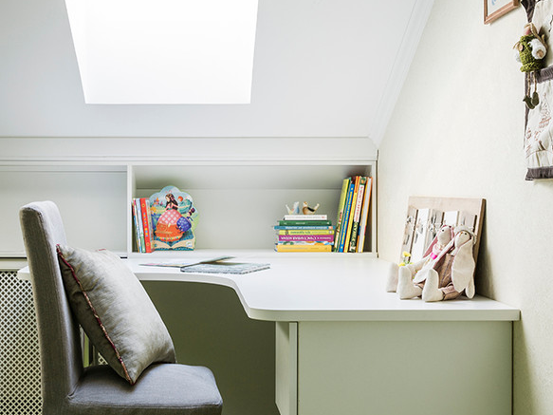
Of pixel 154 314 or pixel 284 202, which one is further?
pixel 284 202

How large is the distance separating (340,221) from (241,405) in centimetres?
82

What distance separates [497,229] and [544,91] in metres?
0.39

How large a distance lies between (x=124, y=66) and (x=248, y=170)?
595 millimetres

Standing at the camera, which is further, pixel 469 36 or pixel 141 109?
pixel 141 109

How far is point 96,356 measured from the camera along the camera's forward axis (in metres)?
2.60

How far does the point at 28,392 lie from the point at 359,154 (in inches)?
60.3

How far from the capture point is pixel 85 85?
2.70 m

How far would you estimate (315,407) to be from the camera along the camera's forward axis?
5.03ft

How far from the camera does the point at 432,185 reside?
215 cm

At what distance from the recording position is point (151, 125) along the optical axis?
2791 millimetres

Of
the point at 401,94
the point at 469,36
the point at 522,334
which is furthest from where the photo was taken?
the point at 401,94

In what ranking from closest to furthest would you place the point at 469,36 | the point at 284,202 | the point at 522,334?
1. the point at 522,334
2. the point at 469,36
3. the point at 284,202

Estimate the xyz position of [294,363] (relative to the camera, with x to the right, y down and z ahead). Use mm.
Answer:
(38, 327, 1543)

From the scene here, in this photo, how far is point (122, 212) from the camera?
306 centimetres

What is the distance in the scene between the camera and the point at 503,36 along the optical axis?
5.35 ft

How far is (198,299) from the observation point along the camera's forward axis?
2852 mm

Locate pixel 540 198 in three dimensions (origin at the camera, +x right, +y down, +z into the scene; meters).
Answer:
(0.52, -0.02, 1.44)

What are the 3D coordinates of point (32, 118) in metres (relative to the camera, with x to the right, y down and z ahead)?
(-0.89, -0.32, 2.76)

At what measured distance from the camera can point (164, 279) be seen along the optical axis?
88.8 inches

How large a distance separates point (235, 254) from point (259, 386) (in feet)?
1.71

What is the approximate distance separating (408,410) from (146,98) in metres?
1.62

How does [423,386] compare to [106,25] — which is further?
[106,25]
